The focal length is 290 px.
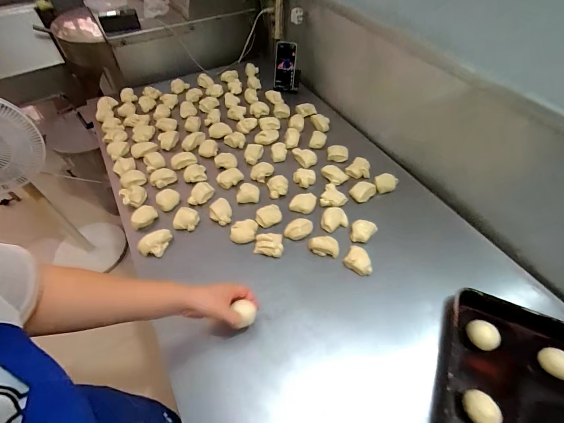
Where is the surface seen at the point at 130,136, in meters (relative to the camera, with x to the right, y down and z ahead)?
(-0.514, -0.253, 0.995)

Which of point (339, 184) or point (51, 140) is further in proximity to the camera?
point (51, 140)

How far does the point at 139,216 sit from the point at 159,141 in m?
0.334

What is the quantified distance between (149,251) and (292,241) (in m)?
0.345

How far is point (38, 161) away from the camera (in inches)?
42.42

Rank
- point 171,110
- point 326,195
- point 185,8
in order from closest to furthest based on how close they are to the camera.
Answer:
point 326,195 → point 171,110 → point 185,8

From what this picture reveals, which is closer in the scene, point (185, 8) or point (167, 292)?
point (167, 292)

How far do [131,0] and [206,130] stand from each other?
3.811ft

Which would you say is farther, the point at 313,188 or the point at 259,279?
the point at 313,188

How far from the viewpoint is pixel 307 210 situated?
2.552 ft

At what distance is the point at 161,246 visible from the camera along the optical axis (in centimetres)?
70.5

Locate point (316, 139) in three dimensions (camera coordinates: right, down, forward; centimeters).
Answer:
(11.2, -23.4, 95.5)

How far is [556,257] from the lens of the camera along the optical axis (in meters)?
0.658

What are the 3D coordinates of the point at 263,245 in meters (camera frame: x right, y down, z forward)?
(-0.044, 0.080, 0.697)

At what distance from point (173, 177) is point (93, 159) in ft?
2.953

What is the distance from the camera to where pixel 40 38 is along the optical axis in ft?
5.196

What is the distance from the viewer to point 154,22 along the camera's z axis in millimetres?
1219

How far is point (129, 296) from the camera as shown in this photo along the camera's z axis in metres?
0.441

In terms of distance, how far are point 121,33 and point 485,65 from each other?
4.361 ft

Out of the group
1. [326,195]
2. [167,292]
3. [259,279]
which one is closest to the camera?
[167,292]

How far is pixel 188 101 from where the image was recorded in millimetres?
1122

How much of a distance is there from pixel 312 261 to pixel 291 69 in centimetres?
81.2

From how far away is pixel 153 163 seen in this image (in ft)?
2.908
